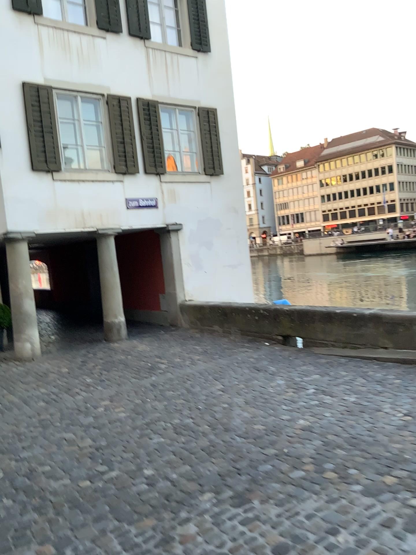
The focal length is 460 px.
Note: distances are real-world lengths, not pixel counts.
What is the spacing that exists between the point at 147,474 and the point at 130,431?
92 centimetres

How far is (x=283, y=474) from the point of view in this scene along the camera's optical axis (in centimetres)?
306

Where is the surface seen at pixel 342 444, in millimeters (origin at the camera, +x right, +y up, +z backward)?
(1017, -1300, -3461)

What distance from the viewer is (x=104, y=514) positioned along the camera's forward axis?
9.07 ft

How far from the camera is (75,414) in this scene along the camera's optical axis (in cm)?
472

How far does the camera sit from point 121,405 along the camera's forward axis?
15.9 feet

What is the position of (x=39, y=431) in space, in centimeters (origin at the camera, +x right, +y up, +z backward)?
(-157, -150, -431)

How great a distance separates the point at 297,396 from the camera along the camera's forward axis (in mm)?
4656

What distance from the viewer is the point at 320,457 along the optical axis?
3.27 metres

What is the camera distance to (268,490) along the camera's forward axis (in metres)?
2.88

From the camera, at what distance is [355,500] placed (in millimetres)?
2670

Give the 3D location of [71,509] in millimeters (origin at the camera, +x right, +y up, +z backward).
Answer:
(-838, -1471, -2846)

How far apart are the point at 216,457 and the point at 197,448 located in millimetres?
238

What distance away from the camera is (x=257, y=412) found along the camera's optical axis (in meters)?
4.31
